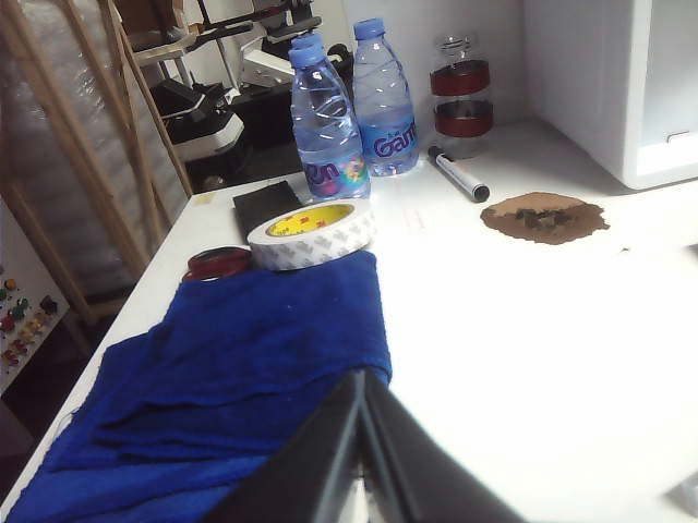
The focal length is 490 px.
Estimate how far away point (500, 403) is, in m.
0.27
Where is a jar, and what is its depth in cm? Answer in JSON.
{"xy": [459, 82], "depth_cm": 54.8}
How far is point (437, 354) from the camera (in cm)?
30.6
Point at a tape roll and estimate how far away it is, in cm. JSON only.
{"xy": [310, 231], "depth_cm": 40.8}
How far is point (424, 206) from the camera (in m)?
0.48
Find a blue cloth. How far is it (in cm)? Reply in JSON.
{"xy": [229, 392], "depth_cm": 29.7}
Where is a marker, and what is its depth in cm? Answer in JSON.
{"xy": [457, 174], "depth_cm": 50.7}
